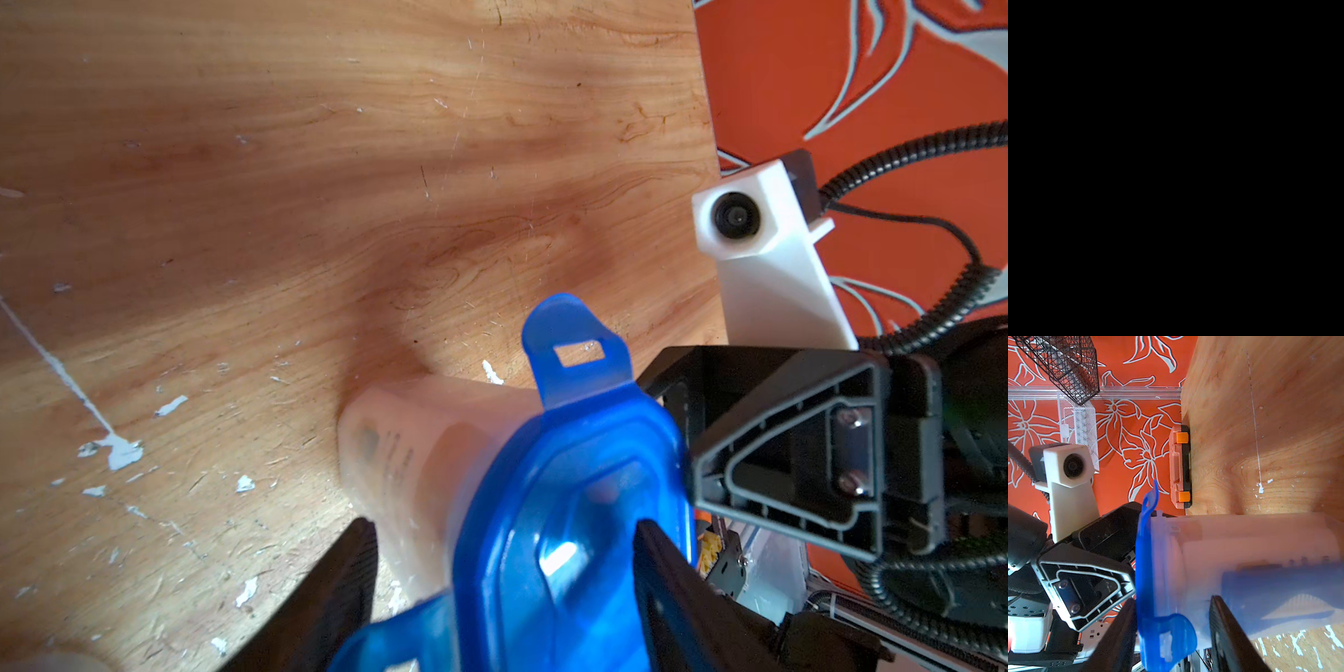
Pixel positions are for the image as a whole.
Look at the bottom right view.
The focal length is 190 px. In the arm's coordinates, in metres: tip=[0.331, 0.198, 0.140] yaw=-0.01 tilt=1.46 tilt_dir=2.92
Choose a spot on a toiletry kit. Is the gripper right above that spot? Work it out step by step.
Toiletry kit: at (1289, 589)
Going straight down, the gripper lands at: (1263, 600)
Gap right in the picture ≈ -0.003 m
Gap up in the picture ≈ 0.002 m
Picture right, in the arm's axes = (cos(yaw), sin(yaw)) = (cos(-0.01), sin(-0.01)) = (1.000, -0.010)
Picture up, in the arm's axes = (-sin(yaw), cos(yaw)) = (0.010, 1.000)
Move = gap right · picture right + gap up · picture up = -0.003 · (1.000, -0.010) + 0.002 · (0.010, 1.000) = (-0.003, 0.002) m
Goal = tip + move = (0.331, 0.198) + (-0.003, 0.002) = (0.328, 0.200) m
Distance to move = √((-0.003)² + 0.002²) = 0.004 m
Lined up (within 0.02 m)? 0.004 < 0.02, so yes
